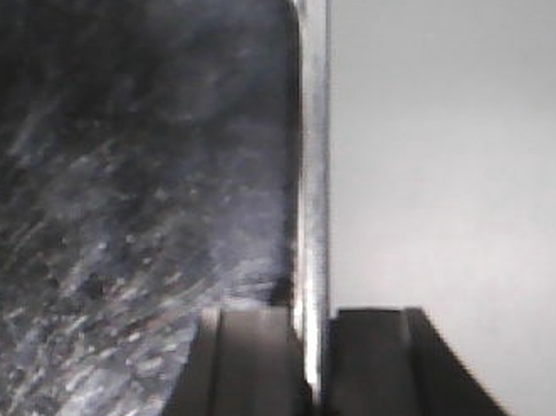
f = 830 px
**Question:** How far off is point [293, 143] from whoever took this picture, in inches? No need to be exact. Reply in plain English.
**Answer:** Measured from the camera, point [293, 143] is 7 inches away.

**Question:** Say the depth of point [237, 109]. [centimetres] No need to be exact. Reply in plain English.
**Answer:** Point [237, 109] has a depth from the camera of 17 centimetres.

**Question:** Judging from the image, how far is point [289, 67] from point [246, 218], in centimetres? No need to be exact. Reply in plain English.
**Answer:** The distance separating point [289, 67] and point [246, 218] is roughly 4 centimetres.

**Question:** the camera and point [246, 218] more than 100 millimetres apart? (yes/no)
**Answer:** yes

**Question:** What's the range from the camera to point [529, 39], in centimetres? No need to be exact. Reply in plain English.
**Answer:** In this image, the depth of point [529, 39] is roughly 127 centimetres.

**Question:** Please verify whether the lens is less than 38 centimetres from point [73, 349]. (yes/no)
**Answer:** yes

